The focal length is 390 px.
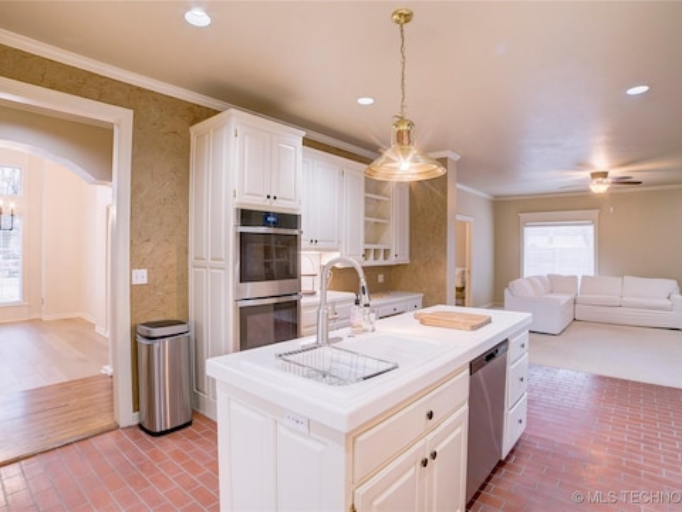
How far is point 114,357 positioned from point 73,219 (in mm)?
6077

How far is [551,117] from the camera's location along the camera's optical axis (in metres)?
3.81

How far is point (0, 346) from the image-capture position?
5.36 m

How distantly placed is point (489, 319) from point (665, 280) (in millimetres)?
7152

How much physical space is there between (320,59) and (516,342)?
228 cm

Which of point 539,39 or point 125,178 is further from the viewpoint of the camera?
point 125,178

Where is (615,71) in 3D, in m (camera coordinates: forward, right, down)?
(2.84, 1.96, -1.31)

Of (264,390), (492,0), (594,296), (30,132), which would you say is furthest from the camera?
(594,296)

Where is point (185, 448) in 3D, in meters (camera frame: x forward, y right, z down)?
(2.69, -1.07, 1.33)

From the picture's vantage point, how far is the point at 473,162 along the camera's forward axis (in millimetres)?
5813

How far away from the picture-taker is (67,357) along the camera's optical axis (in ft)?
16.0

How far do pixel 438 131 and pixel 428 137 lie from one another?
22cm

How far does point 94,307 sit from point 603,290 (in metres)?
9.63

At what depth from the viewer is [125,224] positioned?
9.47 feet

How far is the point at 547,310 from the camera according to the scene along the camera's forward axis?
6541 mm

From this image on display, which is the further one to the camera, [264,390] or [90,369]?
[90,369]

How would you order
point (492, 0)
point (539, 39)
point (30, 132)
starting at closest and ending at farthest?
point (492, 0) → point (539, 39) → point (30, 132)

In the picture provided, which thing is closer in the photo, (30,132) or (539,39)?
(539,39)

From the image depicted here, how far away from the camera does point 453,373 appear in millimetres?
1784

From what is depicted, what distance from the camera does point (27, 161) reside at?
7.11 meters

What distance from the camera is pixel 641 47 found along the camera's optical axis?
2.49 m

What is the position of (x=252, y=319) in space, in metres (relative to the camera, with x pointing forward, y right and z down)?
(3.05, -0.69, 0.49)

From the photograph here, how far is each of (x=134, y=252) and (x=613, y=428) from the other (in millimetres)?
3951
